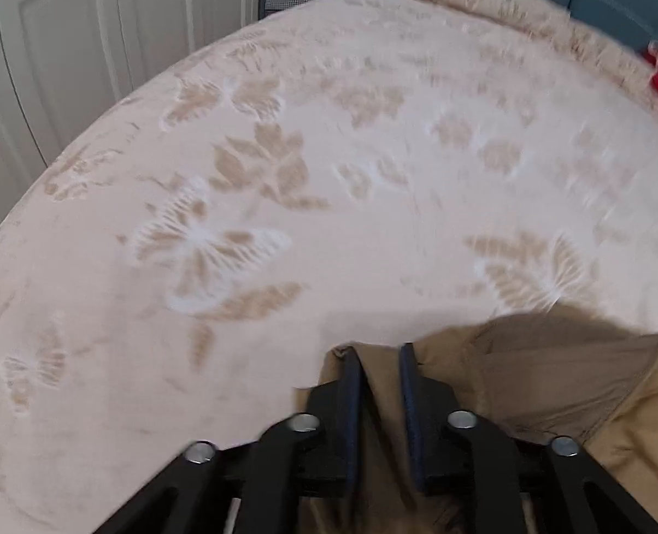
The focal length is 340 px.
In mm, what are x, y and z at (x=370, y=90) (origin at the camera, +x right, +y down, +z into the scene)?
(45, -214, 369)

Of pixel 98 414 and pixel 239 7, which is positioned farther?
pixel 239 7

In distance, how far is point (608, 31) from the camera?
32.07 inches

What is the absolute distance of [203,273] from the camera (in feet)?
0.69

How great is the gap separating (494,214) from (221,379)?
0.811 feet

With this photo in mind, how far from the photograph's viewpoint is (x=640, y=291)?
231mm

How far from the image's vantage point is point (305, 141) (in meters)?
0.30

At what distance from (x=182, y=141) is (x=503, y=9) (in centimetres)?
116.6

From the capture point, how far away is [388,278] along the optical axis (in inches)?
8.65

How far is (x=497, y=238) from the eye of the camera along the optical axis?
0.821 feet

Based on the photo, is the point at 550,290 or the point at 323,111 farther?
the point at 323,111

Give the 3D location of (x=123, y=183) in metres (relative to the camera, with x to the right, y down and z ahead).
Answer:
(-0.181, -0.072, 0.250)

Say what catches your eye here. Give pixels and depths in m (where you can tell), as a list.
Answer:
- pink butterfly cover [371, 168]: 0.281 m
- tan padded jacket [645, 424]

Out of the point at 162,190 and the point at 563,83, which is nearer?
the point at 162,190

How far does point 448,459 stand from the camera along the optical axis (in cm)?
6.5

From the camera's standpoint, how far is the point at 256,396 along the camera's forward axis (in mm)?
168

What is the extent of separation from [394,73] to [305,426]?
46.4 cm

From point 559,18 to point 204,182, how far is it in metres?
1.33
